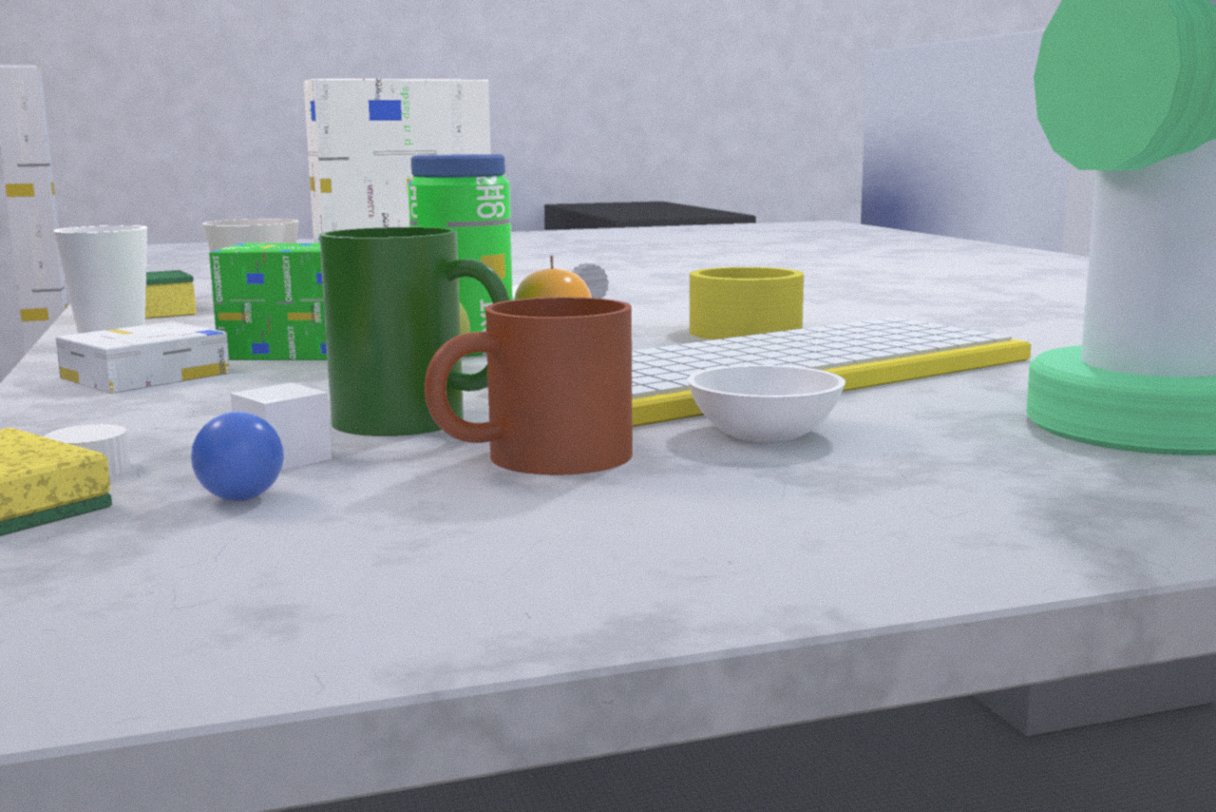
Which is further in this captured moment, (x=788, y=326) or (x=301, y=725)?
(x=788, y=326)

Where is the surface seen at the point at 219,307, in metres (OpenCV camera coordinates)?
(-0.279, -0.071, 0.865)

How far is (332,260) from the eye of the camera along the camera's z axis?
25.20 inches

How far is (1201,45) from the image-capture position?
0.56 m

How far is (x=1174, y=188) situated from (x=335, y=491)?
43.3cm

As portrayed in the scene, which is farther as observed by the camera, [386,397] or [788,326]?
[788,326]

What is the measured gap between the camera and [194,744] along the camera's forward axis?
0.33m

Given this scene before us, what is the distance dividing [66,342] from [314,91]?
0.41 metres

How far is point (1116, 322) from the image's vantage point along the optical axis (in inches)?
24.56

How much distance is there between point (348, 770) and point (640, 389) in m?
0.36

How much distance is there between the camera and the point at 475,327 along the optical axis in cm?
86.9

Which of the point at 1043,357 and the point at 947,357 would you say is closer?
the point at 1043,357

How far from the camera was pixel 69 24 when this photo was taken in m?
3.38

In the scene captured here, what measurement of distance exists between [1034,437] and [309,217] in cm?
328.4

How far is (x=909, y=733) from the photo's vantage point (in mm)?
2234

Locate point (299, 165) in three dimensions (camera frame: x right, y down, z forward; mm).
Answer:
(-927, -721, 3622)

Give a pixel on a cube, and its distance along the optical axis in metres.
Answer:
(292,419), 0.589 metres

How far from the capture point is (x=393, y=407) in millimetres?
648

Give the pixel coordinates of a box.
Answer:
(142, 356)
